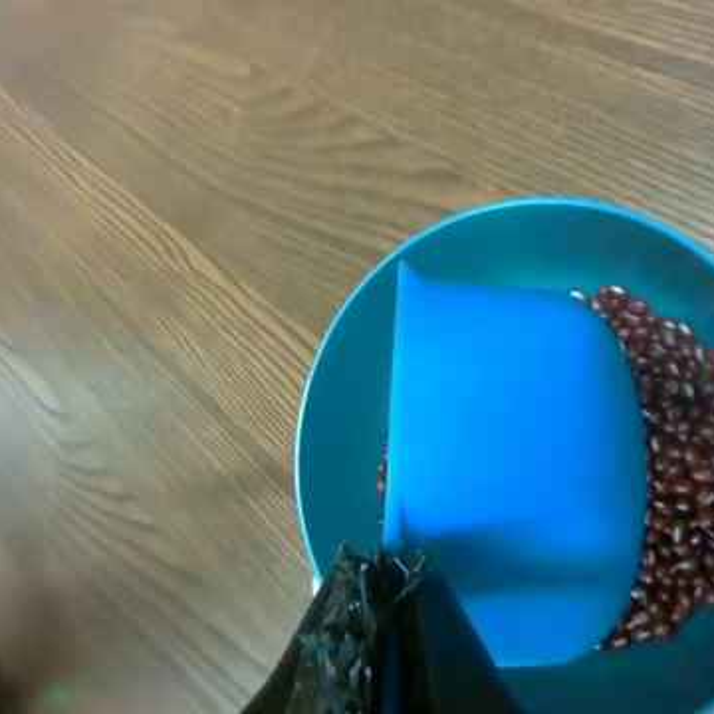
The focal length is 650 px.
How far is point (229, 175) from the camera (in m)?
0.42
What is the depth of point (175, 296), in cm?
43.1
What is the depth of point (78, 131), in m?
0.52
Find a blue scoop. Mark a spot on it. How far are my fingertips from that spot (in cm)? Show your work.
Where the fingertips would meet: at (401, 590), depth ≈ 9.5 cm
Blue scoop: at (516, 455), depth ≈ 10.6 cm
Ahead = object depth − fingertip depth = 10.6 − 9.5 = 1.1 cm
Right of the fingertips ≈ 1.9 cm
Down from the fingertips ≈ -1.8 cm
Straight-line distance = √(ahead² + right² + down²) = √(1.1² + 1.9² + (-1.8)²) = 2.8 cm
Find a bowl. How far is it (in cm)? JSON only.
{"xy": [560, 244], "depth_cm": 22.4}
